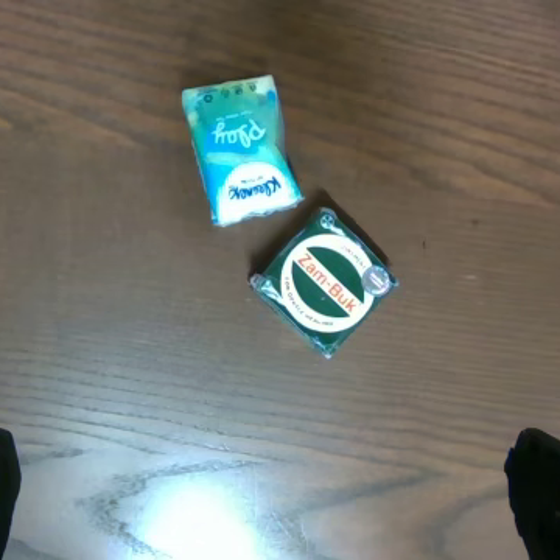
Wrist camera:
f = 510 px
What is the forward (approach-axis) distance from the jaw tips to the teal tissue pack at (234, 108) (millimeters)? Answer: 217 millimeters
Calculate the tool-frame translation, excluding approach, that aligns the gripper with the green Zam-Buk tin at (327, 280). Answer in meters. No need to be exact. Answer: 0.04 meters right; 0.06 meters down
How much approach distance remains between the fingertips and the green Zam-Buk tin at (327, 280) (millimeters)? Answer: 190 millimeters
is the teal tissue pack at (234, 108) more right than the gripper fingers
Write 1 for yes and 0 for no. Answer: 0
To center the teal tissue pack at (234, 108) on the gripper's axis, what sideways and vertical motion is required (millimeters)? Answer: 15 millimeters left; 36 millimeters up
